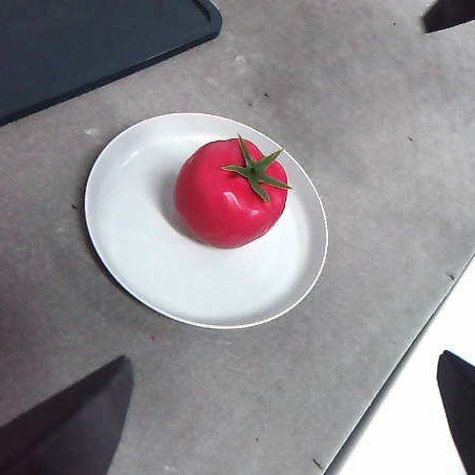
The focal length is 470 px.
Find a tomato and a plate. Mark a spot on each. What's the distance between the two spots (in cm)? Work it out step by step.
Tomato: pixel (231, 193), depth ≈ 32.4 cm
Plate: pixel (202, 285), depth ≈ 35.0 cm
Gap in the image plane ≈ 6.9 cm
Depth gap = 35.0 - 32.4 = 2.6 cm
Distance = sqrt(gap in the image plane^2 + depth gap^2) = sqrt(6.9^2 + 2.6^2) = 7.4 cm
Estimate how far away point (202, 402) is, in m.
0.32
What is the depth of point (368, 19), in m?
0.59
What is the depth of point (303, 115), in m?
0.47
